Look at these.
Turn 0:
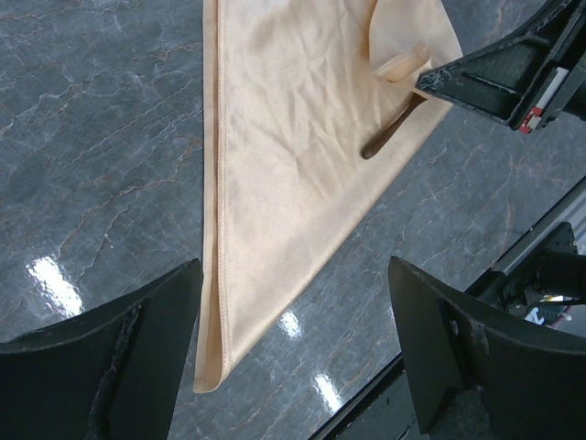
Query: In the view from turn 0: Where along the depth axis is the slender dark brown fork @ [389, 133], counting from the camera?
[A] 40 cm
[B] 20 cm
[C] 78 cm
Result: A
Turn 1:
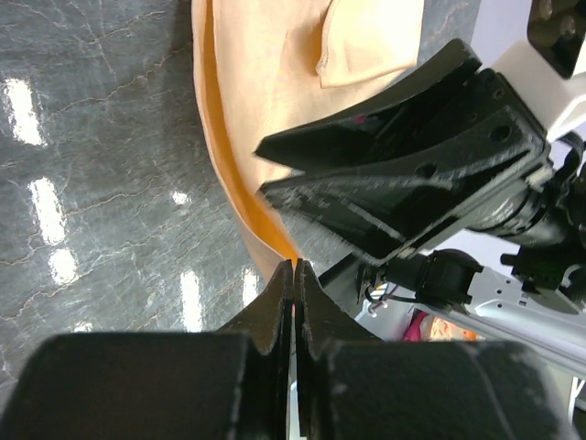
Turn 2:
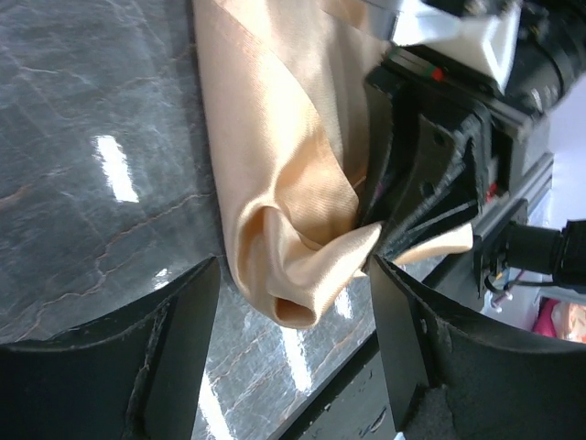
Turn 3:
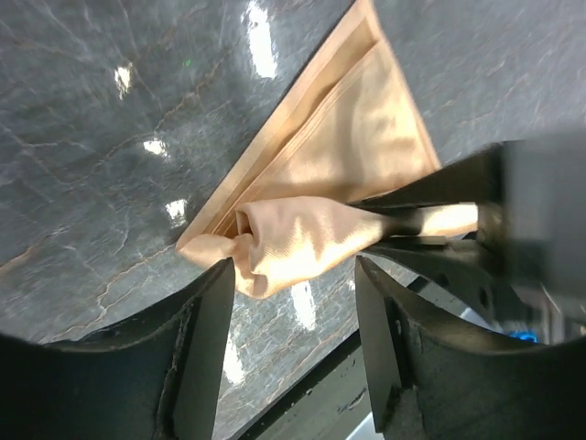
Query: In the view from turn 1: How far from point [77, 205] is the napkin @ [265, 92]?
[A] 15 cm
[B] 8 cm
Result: A
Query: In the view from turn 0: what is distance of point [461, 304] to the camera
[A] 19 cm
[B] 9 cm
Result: B
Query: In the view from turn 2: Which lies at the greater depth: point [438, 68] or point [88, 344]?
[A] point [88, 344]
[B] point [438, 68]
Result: B
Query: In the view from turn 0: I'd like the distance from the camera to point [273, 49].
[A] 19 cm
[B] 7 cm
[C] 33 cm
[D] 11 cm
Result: C
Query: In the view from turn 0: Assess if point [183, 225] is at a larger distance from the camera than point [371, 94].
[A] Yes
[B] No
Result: B
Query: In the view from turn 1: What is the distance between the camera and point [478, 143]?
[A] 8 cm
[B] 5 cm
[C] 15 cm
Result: C
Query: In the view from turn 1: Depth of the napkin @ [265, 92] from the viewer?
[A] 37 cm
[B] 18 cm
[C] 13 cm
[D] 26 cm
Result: D
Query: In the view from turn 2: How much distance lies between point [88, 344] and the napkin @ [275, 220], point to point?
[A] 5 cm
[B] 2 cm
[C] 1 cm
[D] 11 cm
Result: D
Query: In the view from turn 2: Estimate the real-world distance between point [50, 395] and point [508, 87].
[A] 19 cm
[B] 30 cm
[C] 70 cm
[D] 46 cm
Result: A
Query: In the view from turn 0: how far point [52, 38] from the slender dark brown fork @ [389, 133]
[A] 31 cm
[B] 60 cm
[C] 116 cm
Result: A
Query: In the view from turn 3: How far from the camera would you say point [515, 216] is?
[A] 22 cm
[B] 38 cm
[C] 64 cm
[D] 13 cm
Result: D
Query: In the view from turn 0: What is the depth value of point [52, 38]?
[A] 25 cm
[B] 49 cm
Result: A
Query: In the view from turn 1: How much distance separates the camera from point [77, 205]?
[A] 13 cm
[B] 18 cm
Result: B
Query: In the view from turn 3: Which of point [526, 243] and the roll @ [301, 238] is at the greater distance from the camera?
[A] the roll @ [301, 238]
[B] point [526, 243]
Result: A
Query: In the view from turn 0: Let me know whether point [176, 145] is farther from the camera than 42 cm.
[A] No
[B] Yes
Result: A
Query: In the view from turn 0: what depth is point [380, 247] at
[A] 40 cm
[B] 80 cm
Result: A
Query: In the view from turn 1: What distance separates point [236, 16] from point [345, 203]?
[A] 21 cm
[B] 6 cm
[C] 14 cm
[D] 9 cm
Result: C
